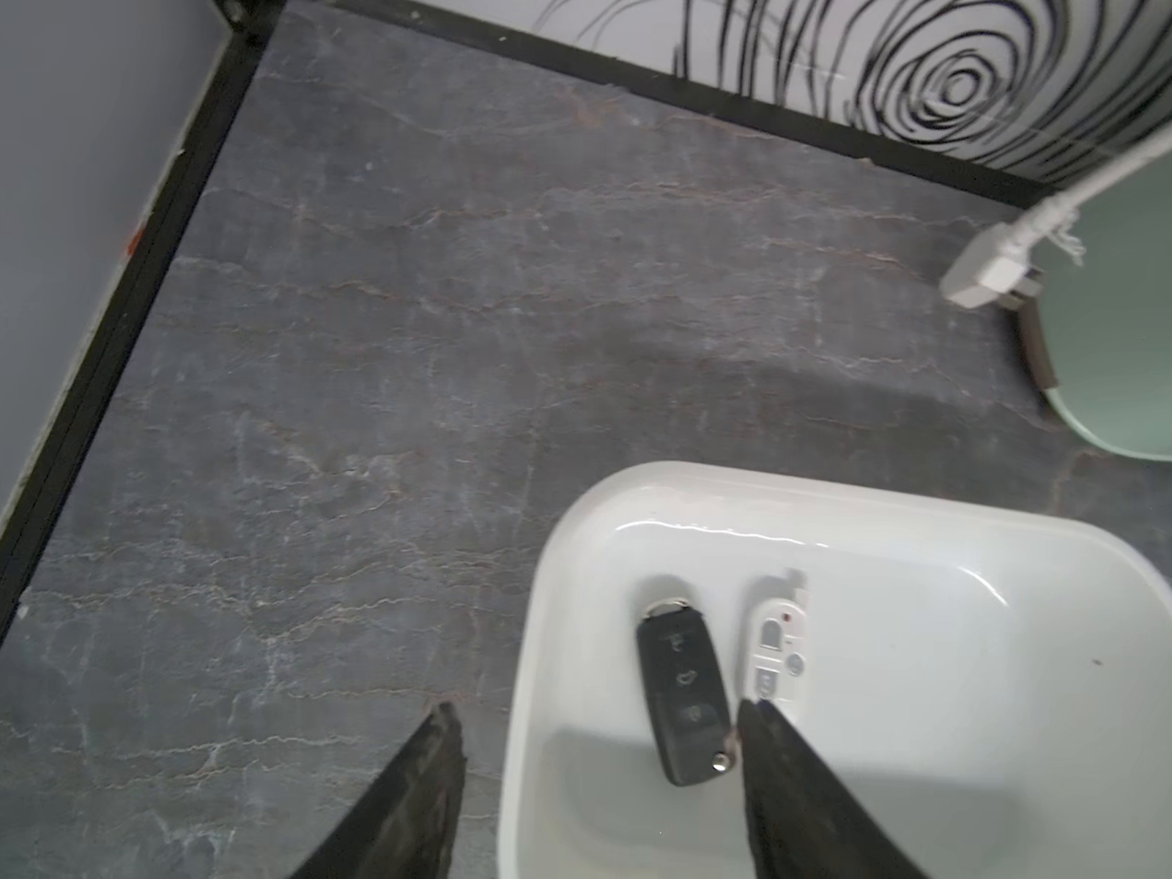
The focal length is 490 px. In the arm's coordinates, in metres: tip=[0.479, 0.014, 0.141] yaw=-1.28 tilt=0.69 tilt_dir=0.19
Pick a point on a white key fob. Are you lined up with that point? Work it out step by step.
White key fob: at (773, 647)
Spot straight below the gripper: (574, 627)
Error right in the picture ≈ 0.094 m
Error up in the picture ≈ -0.008 m
Picture right, in the arm's axes = (cos(yaw), sin(yaw)) = (cos(-1.28), sin(-1.28)) = (0.287, -0.958)
Picture up, in the arm's axes = (-sin(yaw), cos(yaw)) = (0.958, 0.287)
Move = error right × picture right + error up × picture up = 0.094 × (0.287, -0.958) + (-0.008) × (0.958, 0.287) = (0.019, -0.092) m
Target = tip + move = (0.479, 0.014) + (0.019, -0.092) = (0.498, -0.078) m
Distance to move = √(0.019² + (-0.092)²) = 0.094 m
Lined up (within 0.02 m)? 0.094 ≥ 0.02, so no
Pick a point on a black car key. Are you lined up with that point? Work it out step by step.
Black car key: at (683, 685)
Spot straight below the gripper: (574, 627)
Error right in the picture ≈ 0.046 m
Error up in the picture ≈ -0.020 m
Picture right, in the arm's axes = (cos(yaw), sin(yaw)) = (cos(-1.28), sin(-1.28)) = (0.287, -0.958)
Picture up, in the arm's axes = (-sin(yaw), cos(yaw)) = (0.958, 0.287)
Move = error right × picture right + error up × picture up = 0.046 × (0.287, -0.958) + (-0.020) × (0.958, 0.287) = (-0.006, -0.050) m
Target = tip + move = (0.479, 0.014) + (-0.006, -0.050) = (0.473, -0.036) m
Distance to move = √((-0.006)² + (-0.050)²) = 0.050 m
Lined up (within 0.02 m)? 0.050 ≥ 0.02, so no
